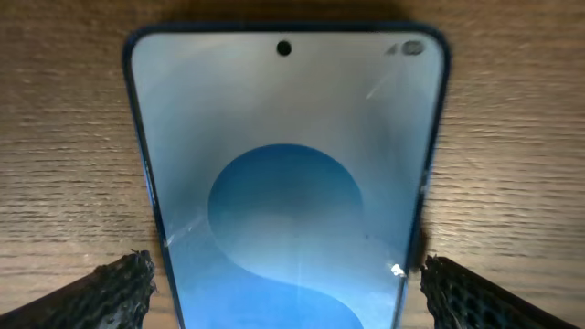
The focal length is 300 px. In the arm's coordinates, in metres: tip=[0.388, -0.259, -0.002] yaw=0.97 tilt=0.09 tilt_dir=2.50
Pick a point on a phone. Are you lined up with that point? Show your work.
Phone: at (287, 110)
Going straight down, the gripper lands at: (290, 267)
Offset right in the image ≈ -0.001 m
Offset up in the image ≈ 0.051 m
Image right, in the arm's axes = (cos(yaw), sin(yaw)) = (cos(0.97), sin(0.97)) = (0.565, 0.825)
Image up, in the arm's axes = (-sin(yaw), cos(yaw)) = (-0.825, 0.565)
Move = offset right × image right + offset up × image up = -0.001 × (0.565, 0.825) + 0.051 × (-0.825, 0.565) = (-0.043, 0.028) m
Target = tip + move = (0.388, -0.259) + (-0.043, 0.028) = (0.345, -0.231) m
Length of the move = √((-0.043)² + 0.028²) = 0.051 m
Lined up (within 0.02 m)? 0.051 ≥ 0.02, so no
